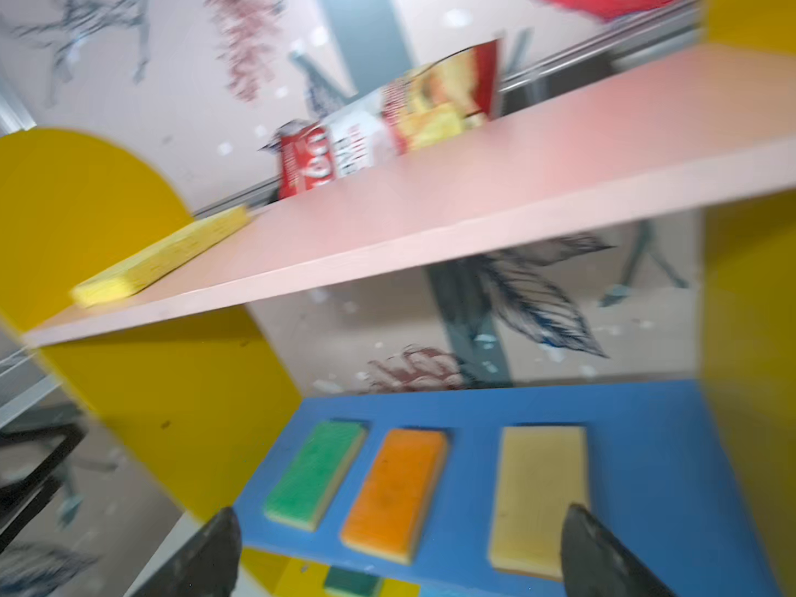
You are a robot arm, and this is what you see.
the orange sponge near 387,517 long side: 119 millimetres
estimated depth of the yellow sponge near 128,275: 243 millimetres
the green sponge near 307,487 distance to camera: 392 millimetres
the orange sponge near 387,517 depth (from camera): 327 millimetres
